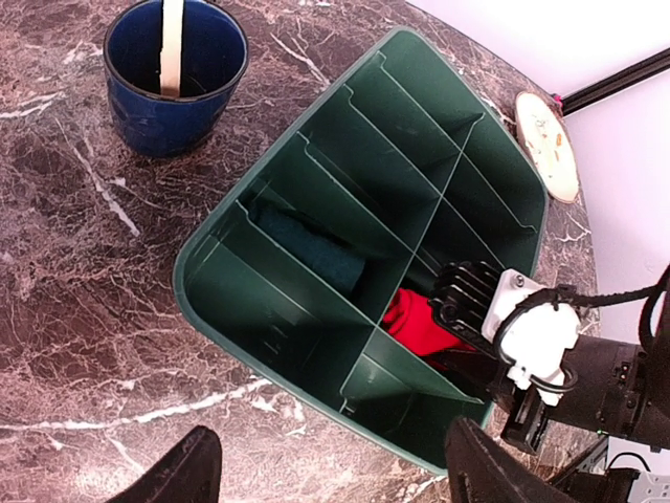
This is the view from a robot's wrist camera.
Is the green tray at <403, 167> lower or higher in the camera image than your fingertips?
Higher.
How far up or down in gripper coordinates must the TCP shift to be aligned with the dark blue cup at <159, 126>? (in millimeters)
Up by 76 millimeters.
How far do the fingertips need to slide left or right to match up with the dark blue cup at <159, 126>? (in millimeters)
Left by 101 millimeters.
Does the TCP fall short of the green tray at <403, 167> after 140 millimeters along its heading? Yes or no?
Yes.
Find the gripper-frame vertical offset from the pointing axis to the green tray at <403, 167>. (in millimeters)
Up by 36 millimeters.
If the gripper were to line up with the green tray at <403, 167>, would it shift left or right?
Right.
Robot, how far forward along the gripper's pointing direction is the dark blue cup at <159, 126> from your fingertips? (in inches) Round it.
Around 6 inches.
